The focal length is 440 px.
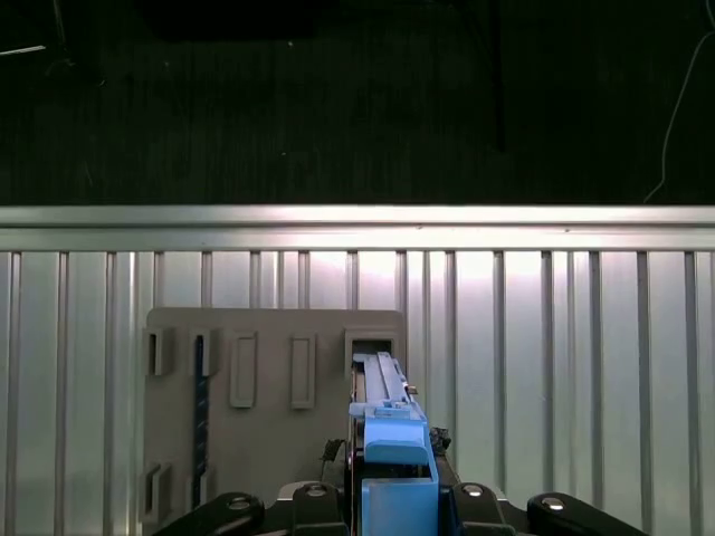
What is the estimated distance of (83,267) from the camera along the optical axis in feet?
1.176

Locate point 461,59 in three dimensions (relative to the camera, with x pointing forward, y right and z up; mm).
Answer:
(1185, 286, 578)

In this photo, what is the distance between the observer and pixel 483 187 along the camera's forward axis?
3.869ft

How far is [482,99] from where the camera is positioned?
1183 mm

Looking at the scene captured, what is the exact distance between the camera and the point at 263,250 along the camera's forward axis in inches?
14.16

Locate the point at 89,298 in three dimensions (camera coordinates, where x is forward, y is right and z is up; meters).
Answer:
(0.358, -0.217, -0.020)

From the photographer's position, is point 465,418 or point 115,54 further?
point 115,54

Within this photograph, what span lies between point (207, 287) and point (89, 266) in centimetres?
9.8

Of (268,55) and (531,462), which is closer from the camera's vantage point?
(531,462)

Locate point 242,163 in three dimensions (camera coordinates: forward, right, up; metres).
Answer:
(1.176, -0.300, 0.294)

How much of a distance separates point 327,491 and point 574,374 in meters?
0.309

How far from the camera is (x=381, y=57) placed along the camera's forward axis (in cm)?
118.4

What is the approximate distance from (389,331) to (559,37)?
4.005 ft

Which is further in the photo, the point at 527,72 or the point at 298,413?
the point at 527,72

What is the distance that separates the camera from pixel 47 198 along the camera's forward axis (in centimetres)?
117.4

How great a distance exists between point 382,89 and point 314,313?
3.243ft

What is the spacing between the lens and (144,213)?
1.179 feet

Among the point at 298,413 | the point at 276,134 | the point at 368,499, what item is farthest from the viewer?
the point at 276,134

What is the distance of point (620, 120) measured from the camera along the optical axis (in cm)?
119.4

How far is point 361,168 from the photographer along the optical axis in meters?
1.177

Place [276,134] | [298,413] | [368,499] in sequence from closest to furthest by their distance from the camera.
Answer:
[368,499]
[298,413]
[276,134]

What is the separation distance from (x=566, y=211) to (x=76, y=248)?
40.1 cm

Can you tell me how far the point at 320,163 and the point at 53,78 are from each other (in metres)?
0.760
